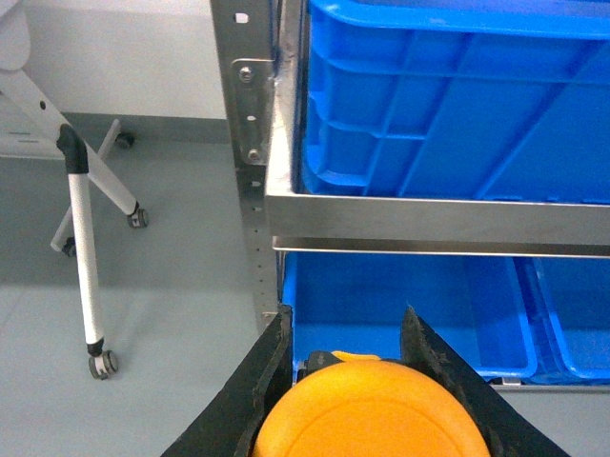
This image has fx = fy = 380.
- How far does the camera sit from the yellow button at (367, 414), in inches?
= 2.4
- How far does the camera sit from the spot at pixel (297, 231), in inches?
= 13.5
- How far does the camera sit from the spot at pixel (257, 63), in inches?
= 13.5
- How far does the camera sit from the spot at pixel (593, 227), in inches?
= 13.3
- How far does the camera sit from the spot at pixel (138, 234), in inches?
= 45.6
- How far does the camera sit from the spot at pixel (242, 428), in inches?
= 2.4
